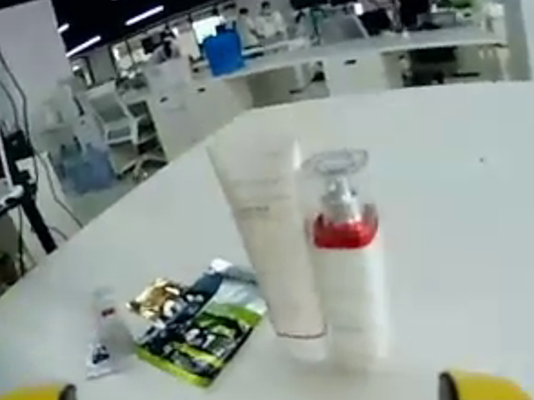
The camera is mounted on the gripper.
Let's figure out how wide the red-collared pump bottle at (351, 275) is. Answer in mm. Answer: 45 millimetres
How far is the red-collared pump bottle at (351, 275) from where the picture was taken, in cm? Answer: 22.5 centimetres
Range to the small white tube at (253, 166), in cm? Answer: 22.7 centimetres
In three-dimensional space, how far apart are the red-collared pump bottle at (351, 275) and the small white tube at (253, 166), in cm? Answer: 8.9 centimetres
